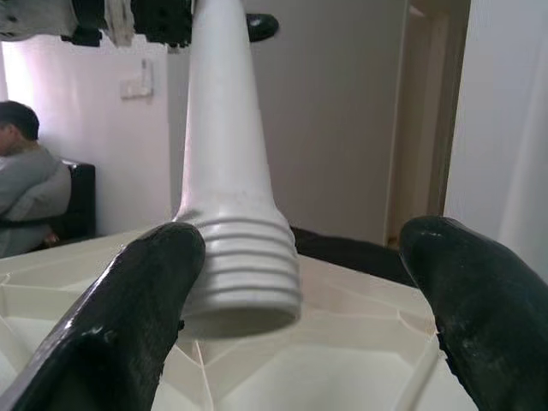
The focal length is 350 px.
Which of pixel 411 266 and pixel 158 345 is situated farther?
pixel 411 266

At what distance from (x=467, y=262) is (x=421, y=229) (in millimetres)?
17

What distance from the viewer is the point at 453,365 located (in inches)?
2.95

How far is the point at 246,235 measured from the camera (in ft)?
0.330

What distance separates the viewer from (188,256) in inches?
3.30

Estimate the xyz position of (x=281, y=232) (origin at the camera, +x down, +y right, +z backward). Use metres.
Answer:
(0.010, 0.002, -0.107)

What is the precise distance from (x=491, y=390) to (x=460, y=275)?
0.022 metres

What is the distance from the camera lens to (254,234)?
0.101 meters

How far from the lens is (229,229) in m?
0.100

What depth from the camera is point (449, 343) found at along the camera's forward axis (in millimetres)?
74

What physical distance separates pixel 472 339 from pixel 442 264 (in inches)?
0.69

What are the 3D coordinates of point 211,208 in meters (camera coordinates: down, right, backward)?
(0.002, -0.019, -0.106)

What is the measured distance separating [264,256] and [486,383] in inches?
2.28

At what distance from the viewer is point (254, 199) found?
0.110 m

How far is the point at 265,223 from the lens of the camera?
0.105m

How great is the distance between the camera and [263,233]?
10.3 centimetres

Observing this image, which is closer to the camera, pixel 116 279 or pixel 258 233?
pixel 116 279

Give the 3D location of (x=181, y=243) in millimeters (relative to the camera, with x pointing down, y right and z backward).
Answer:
(10, -22, -83)

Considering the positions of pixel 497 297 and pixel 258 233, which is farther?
pixel 258 233

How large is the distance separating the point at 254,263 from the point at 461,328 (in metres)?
0.052
